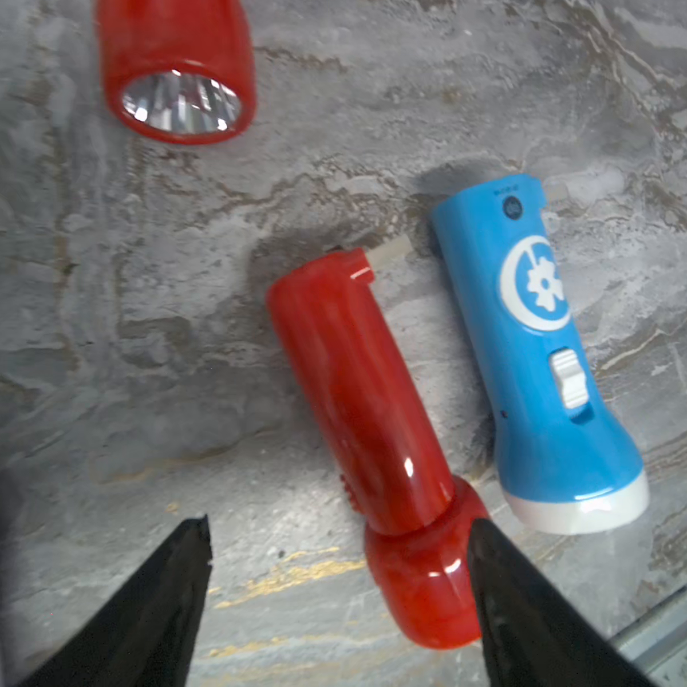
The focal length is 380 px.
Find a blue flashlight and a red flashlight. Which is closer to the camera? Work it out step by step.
Blue flashlight: at (569, 466), depth ≈ 12.6 cm
Red flashlight: at (176, 46), depth ≈ 10.5 cm
Depths: 10.5 < 12.6
Closer: red flashlight
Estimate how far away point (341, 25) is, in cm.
15.3
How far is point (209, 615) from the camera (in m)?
0.146
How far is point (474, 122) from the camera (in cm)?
16.3
